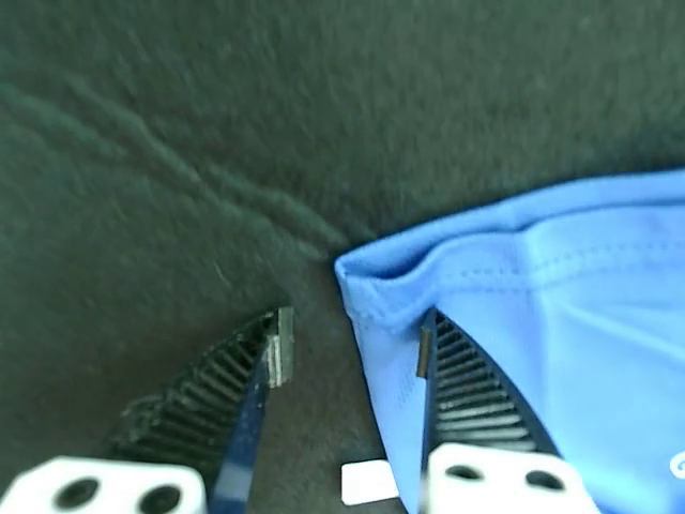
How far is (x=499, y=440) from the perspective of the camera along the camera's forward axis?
84 mm

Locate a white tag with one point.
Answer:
[369, 484]
